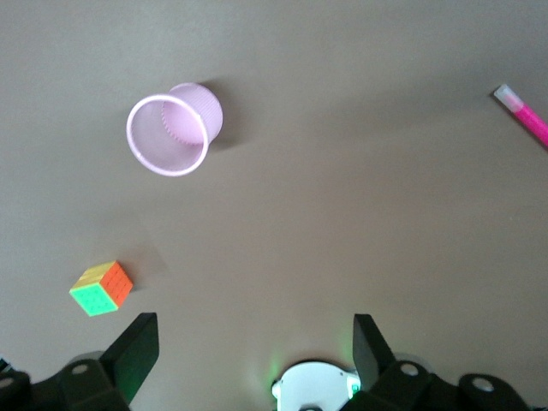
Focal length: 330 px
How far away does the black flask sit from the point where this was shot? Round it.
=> No black flask in view
Camera distance of the point at 378,341? Round it.
=> About 0.12 metres
Tell me how much more distant the puzzle cube @ 102,287 is than the point at 490,397. Round it.
=> About 0.44 metres
